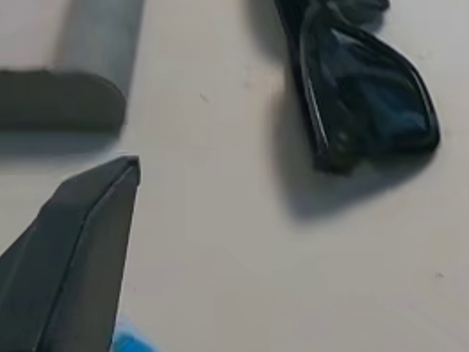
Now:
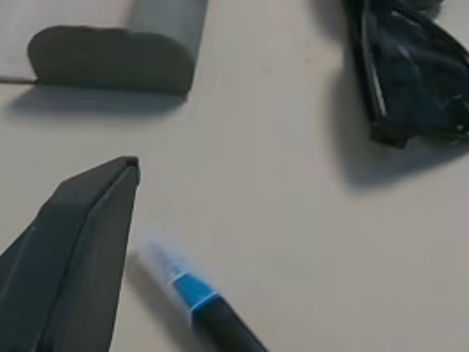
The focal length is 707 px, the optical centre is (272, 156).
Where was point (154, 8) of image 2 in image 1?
[81, 42]
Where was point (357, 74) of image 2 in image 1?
[298, 97]
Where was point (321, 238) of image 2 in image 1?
[267, 279]
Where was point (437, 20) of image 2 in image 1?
[380, 33]
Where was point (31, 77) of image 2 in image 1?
out of view
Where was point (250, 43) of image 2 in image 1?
[186, 70]
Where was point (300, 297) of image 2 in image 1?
[246, 346]
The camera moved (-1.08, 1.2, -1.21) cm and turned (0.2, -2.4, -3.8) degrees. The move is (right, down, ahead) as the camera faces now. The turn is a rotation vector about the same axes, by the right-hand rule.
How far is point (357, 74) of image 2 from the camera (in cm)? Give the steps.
In image 1: (298, 97)
Lens distortion: small
With the camera's turn undone = (298, 97) rotated by (-0.2, 2.4, 3.8) degrees = (331, 102)
Disparity in y = 102 − 74 = 28 px
Pixels from centre = 102 − 156 = -54 px
Depth = (focal length × move down − pixels from centre × move ahead) / disparity = (707 × 1.2 − (-54) × (-1.21)) / 28 = (848.4 − 65.34) / 28 = 783.06 / 28 = 28.0 cm
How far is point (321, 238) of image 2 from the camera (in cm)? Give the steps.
In image 1: (267, 279)
Lens distortion: small
With the camera's turn undone = (267, 279) rotated by (-0.2, 2.4, 3.8) degrees = (288, 282)
Disparity in y = 282 − 238 = 44 px
Pixels from centre = 282 − 156 = 126 px
Depth = (focal length × move down − pixels from centre × move ahead) / disparity = (707 × 1.2 − 126 × (-1.21)) / 44 = (848.4 − (-152.46)) / 44 = 1000.86 / 44 = 22.7 cm
